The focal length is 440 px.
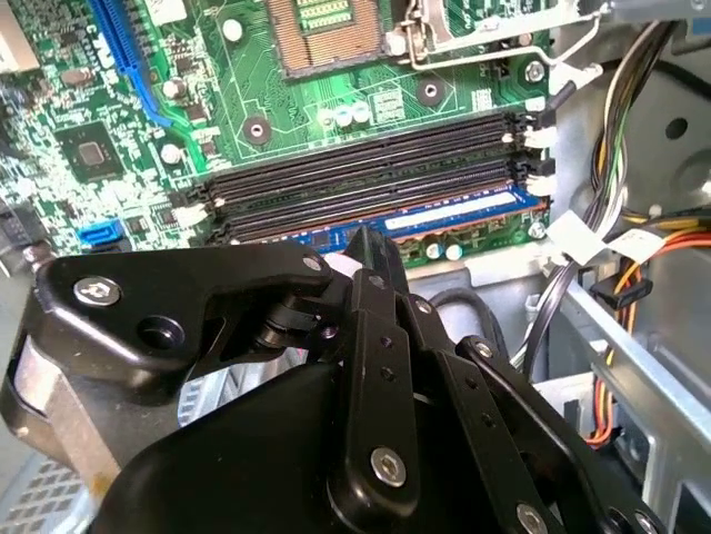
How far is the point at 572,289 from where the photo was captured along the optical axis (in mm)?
199

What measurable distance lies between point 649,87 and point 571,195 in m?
0.056

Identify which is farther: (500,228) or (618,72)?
(500,228)

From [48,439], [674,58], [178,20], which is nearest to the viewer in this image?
[48,439]

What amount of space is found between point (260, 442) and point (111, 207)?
0.174 metres

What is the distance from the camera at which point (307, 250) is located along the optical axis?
0.386 ft

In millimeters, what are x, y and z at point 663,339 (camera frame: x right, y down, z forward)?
(157, 37, 220)

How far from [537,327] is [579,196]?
0.074 m

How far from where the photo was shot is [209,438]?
2.43 inches

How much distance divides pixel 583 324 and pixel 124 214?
0.720 ft

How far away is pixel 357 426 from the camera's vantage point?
6.7 centimetres

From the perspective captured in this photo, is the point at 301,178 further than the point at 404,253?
No

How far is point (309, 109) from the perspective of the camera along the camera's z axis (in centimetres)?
18.5

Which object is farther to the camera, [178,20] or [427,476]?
[178,20]

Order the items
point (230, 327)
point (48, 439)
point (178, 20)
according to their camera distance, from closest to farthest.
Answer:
point (48, 439), point (230, 327), point (178, 20)

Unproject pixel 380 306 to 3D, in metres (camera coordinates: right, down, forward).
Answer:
(0.007, 0.010, 0.112)

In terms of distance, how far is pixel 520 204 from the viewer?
17.7 cm

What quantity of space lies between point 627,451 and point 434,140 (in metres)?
0.238

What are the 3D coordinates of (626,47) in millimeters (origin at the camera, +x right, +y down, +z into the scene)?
(112, -90, 179)

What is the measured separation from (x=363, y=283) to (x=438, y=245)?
96mm

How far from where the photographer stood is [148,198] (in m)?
0.198

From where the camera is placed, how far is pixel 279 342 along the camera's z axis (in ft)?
0.360

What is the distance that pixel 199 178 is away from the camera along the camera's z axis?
0.193 metres
